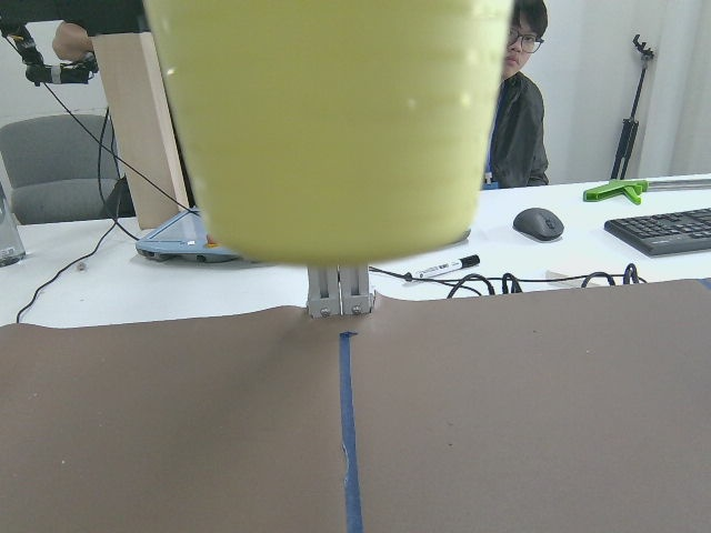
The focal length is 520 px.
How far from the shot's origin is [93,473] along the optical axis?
0.378m

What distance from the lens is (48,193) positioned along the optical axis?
6.697ft

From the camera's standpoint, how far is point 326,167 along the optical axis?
22.4 centimetres

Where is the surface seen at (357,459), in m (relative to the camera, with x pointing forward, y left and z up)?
(0.375, -0.001, -0.138)

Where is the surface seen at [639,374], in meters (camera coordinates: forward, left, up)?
(0.441, -0.242, -0.090)

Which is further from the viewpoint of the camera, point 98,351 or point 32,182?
point 32,182

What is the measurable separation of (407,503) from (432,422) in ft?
0.255

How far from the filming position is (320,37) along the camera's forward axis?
0.198m

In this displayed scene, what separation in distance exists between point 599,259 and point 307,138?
803 millimetres

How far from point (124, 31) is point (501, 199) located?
34.15 inches

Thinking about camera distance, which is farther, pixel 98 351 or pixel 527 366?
pixel 98 351

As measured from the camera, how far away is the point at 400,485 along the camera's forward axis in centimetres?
35.2

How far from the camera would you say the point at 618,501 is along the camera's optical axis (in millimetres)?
330

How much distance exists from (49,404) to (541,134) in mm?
1621

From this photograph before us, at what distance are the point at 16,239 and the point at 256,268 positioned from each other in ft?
1.654

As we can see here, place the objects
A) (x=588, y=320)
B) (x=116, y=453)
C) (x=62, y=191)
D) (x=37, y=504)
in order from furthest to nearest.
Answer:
1. (x=62, y=191)
2. (x=588, y=320)
3. (x=116, y=453)
4. (x=37, y=504)

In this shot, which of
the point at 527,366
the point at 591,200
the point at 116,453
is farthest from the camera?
the point at 591,200

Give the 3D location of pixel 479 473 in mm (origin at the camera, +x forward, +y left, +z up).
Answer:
(356, -85, -141)

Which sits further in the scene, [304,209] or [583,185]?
[583,185]

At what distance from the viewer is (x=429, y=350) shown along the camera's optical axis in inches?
19.29

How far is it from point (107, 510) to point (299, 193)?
27.0 cm

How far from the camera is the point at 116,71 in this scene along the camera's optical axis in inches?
40.45

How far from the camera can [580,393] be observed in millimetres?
424
